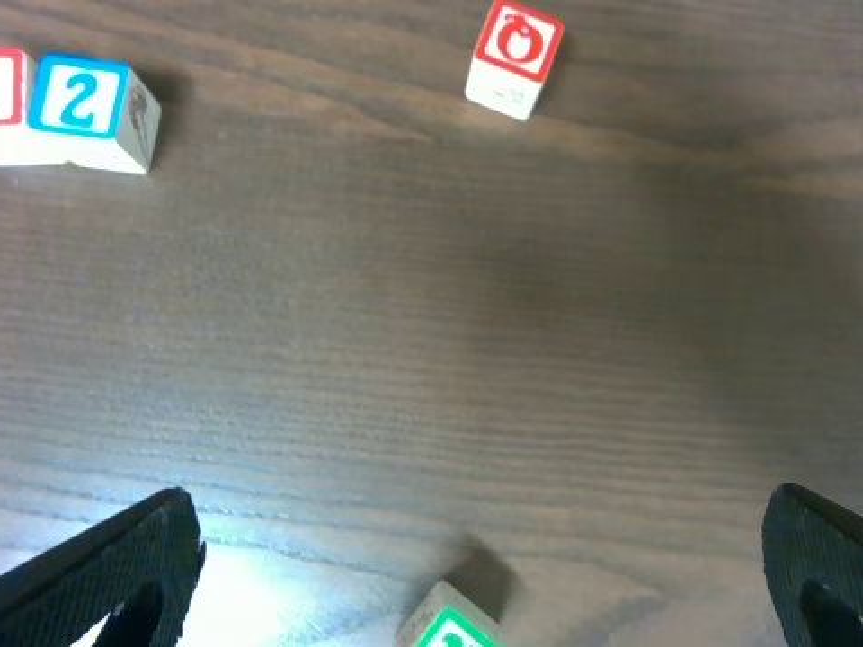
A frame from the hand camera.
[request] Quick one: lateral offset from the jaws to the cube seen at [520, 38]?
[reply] 1.7 cm to the right
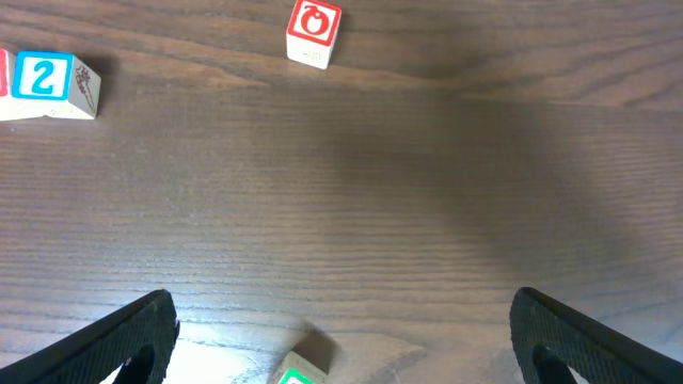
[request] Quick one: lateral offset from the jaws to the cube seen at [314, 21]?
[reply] 1.7 cm to the left
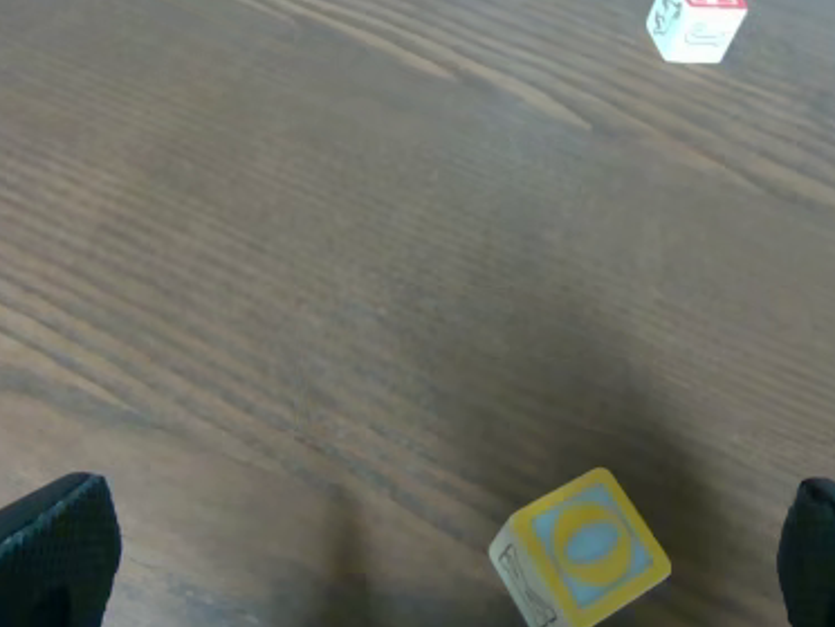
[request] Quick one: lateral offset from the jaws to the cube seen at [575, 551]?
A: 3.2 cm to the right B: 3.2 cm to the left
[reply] A
